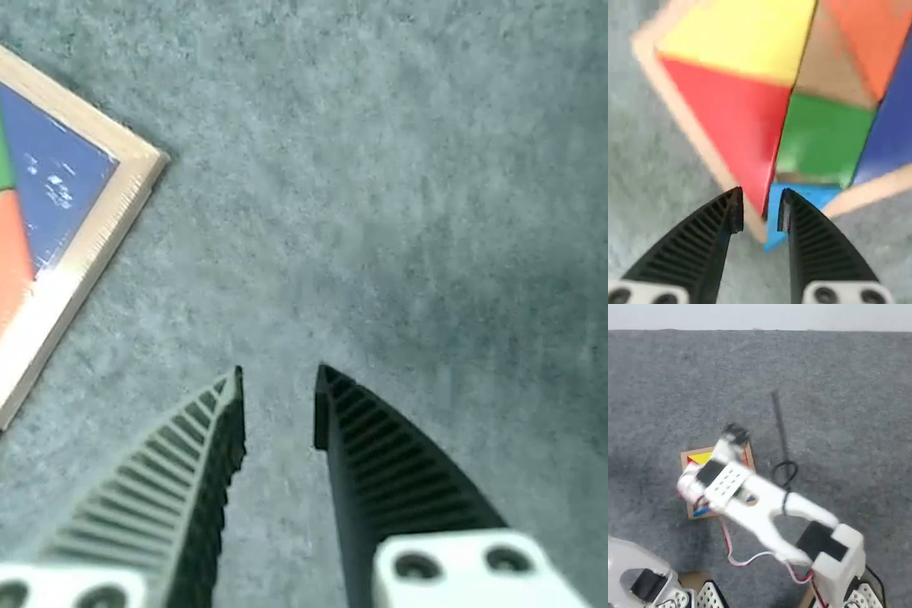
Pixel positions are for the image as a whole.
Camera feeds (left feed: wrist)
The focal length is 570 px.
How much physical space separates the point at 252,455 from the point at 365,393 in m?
0.084

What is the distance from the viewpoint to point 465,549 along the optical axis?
2.94 inches

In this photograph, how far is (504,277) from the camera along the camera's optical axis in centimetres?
17.8

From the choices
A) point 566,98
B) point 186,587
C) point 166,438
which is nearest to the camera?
point 186,587

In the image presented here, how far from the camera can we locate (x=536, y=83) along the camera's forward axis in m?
0.173

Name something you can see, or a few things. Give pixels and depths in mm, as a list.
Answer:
- tray (101, 242): 184 mm

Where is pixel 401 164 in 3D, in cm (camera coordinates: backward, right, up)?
(-17.9, 3.0, 4.4)

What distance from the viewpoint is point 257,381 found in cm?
18.9

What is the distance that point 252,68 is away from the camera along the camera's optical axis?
0.181m

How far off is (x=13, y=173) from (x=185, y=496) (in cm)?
14.0

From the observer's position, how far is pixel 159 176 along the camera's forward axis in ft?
0.613

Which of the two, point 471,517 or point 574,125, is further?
point 574,125

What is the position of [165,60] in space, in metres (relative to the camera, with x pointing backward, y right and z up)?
(-0.184, -0.044, 0.078)

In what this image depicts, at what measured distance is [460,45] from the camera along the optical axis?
0.174 m

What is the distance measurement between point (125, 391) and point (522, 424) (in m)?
0.131

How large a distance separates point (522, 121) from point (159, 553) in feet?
0.513

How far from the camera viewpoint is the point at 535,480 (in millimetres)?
184

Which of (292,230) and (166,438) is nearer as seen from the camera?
(166,438)
